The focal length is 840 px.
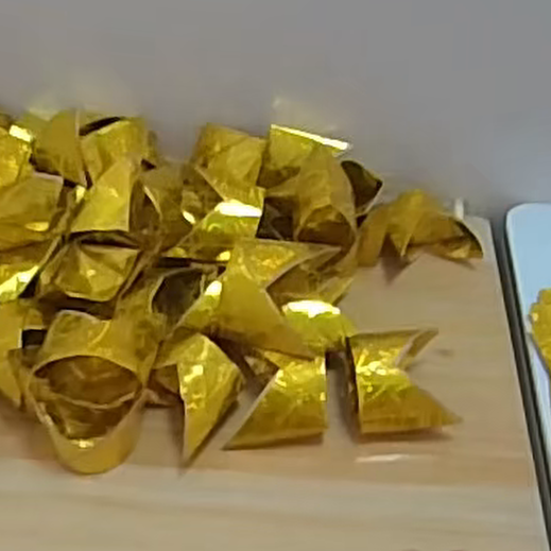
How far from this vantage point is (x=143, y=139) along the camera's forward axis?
0.465m

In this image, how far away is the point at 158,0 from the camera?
22.50 inches

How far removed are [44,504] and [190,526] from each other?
0.062 metres

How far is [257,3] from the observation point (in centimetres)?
58.3

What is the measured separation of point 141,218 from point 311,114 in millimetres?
138

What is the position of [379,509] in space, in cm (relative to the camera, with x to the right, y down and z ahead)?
(4.5, 10.1, 36.7)

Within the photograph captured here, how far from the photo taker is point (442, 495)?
37.3cm

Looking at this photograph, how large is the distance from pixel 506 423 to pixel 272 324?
124 millimetres

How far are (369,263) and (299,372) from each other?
11.5cm

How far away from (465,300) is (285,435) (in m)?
0.147

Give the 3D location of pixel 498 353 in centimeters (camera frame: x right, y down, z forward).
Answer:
(11.7, 4.0, 43.8)

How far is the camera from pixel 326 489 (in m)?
0.372

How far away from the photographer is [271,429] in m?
0.378

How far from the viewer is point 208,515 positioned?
357mm

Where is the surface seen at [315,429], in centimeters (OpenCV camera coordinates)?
(1.8, 6.9, 38.1)

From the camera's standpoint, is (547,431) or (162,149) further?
(162,149)

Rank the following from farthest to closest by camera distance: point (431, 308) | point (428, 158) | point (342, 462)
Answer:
point (428, 158)
point (431, 308)
point (342, 462)

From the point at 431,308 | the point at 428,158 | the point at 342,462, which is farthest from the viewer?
the point at 428,158

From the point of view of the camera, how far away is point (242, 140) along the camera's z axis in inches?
18.81

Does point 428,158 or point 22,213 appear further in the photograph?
point 428,158

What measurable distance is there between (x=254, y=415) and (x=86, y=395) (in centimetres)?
7.4

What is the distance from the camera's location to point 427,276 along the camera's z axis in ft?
1.569

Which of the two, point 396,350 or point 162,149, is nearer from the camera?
point 396,350
